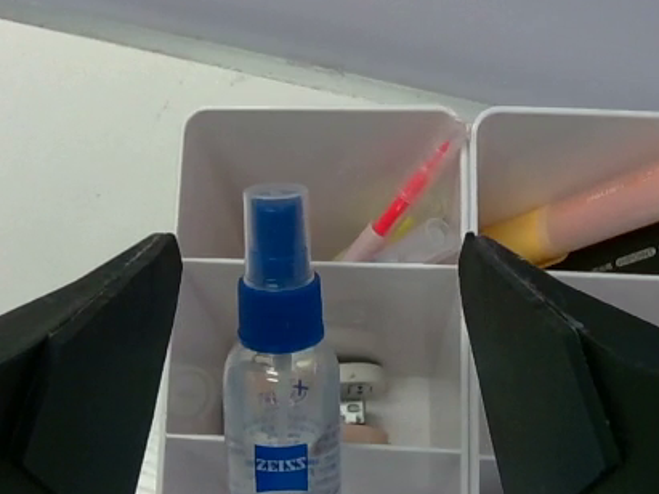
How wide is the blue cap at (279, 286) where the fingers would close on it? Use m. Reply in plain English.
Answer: The physical width of the blue cap at (279, 286) comes out to 0.017 m.
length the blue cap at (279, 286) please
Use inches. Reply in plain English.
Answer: The actual length of the blue cap at (279, 286) is close to 1.7 in.
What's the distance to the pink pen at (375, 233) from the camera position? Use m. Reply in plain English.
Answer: The camera is separated from the pink pen at (375, 233) by 0.227 m.
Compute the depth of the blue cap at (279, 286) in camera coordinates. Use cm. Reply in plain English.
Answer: The camera is separated from the blue cap at (279, 286) by 15.8 cm.
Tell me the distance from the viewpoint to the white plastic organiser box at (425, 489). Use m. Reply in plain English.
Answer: The white plastic organiser box at (425, 489) is at a depth of 0.230 m.
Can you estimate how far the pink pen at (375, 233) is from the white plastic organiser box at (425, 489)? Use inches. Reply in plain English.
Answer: Straight-line distance, the white plastic organiser box at (425, 489) to the pink pen at (375, 233): 3.8 in.
